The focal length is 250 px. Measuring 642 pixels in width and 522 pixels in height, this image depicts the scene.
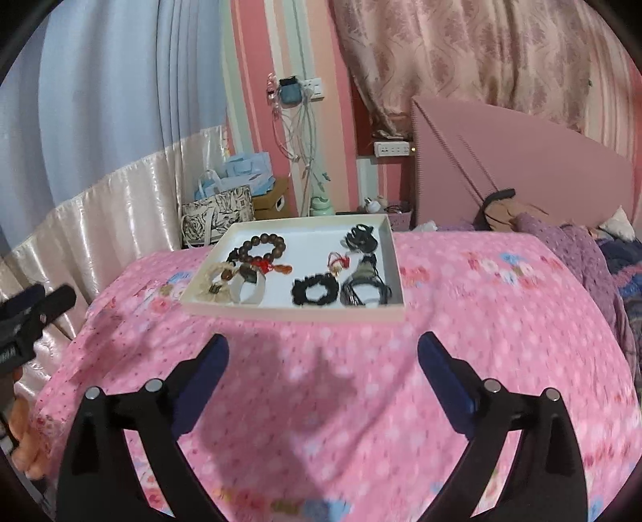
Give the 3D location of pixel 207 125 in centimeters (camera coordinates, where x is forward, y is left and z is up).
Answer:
(87.5, 49.9, 59.9)

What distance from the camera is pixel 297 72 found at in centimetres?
77.3

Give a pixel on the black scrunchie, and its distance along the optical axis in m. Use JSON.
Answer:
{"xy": [315, 289], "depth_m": 0.374}

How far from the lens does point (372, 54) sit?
0.652m

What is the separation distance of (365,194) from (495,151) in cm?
63.5

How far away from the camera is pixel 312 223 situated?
49.7cm

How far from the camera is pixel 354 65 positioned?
0.710 meters

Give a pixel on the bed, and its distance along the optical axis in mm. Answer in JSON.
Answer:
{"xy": [495, 321], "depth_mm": 265}

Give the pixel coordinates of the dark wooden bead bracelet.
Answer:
(265, 243)

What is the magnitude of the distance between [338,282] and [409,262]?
0.125m

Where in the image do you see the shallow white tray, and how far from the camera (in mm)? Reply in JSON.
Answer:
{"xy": [396, 257], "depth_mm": 358}

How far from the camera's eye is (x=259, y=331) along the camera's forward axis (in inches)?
12.68

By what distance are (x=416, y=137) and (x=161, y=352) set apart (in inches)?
39.02

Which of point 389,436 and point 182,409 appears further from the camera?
point 389,436

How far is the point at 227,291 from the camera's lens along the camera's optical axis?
37.3cm

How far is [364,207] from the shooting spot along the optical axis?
1.118 metres

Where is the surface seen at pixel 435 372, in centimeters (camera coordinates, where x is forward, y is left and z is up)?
(8.8, -4.7, -4.6)

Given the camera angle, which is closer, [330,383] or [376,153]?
[330,383]

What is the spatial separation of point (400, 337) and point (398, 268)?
99 millimetres

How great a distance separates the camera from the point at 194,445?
0.617 feet

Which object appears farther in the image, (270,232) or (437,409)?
(270,232)
